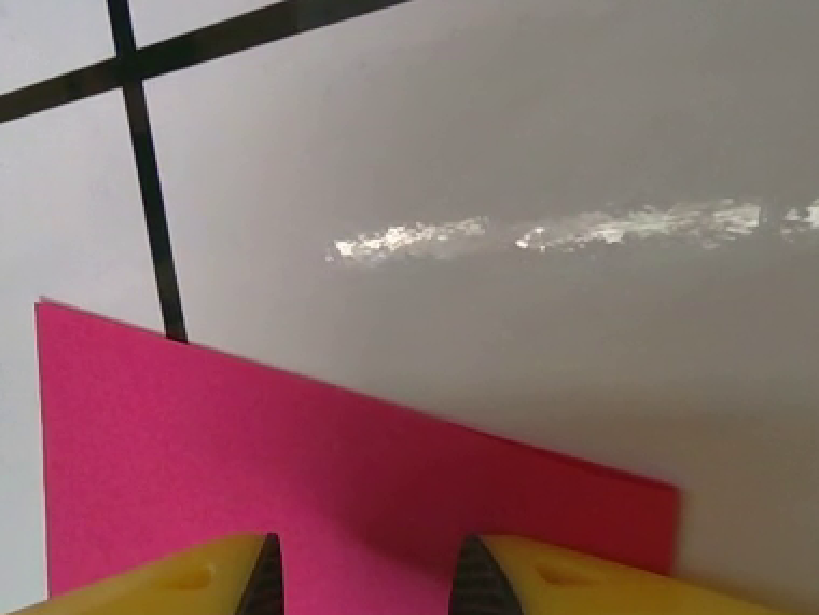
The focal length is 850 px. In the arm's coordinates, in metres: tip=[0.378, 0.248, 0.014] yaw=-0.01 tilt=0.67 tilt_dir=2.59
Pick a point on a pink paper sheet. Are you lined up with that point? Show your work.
Pink paper sheet: pixel (182, 445)
Where the gripper would land, going straight down: (403, 556)
Gap right in the image ≈ -0.035 m
Gap up in the image ≈ 0.007 m
Image right, in the arm's axes = (cos(yaw), sin(yaw)) = (cos(-0.01), sin(-0.01)) = (1.000, -0.010)
Image up, in the arm's axes = (-sin(yaw), cos(yaw)) = (0.010, 1.000)
Move = gap right × image right + gap up × image up = -0.035 × (1.000, -0.010) + 0.007 × (0.010, 1.000) = (-0.035, 0.007) m
Goal = tip + move = (0.378, 0.248) + (-0.035, 0.007) = (0.343, 0.255) m
Length of the move = √((-0.035)² + 0.007²) = 0.036 m
Lined up (within 0.02 m)? 0.036 ≥ 0.02, so no
